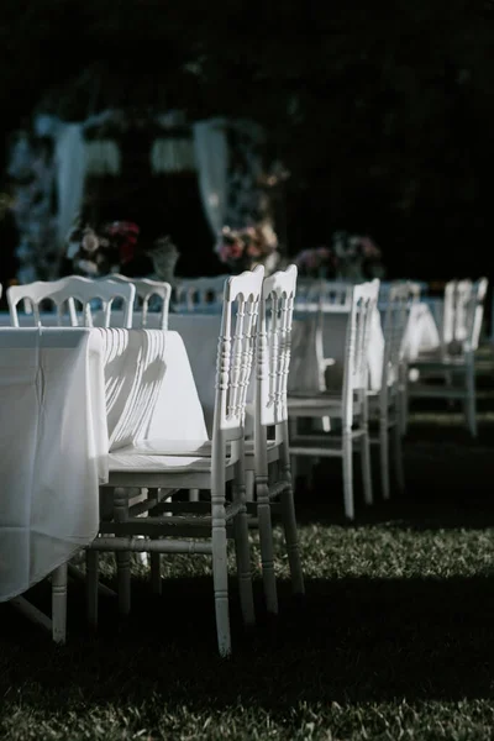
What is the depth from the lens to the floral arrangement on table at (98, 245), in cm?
1035.3
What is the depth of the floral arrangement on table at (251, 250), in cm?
1239.5
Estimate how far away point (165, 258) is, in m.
10.251
